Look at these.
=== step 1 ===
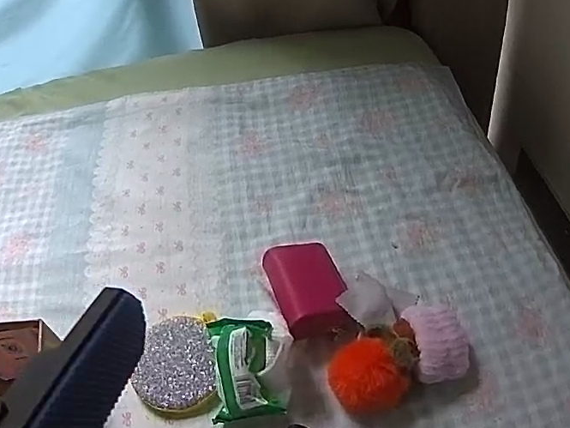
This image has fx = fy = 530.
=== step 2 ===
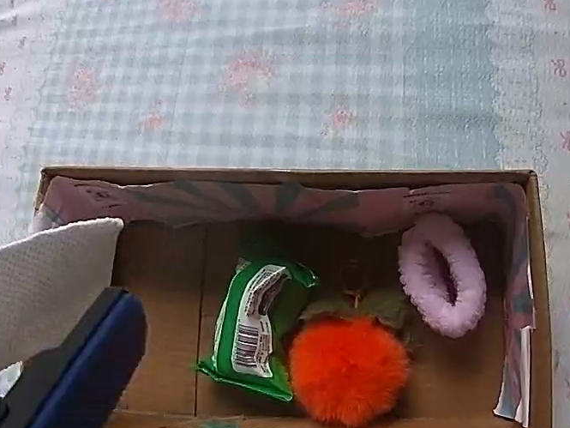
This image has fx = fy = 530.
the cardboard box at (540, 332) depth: 10 inches.
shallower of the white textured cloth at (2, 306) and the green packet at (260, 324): The white textured cloth.
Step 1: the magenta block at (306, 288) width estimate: 3 inches.
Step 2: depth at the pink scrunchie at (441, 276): 13 inches.
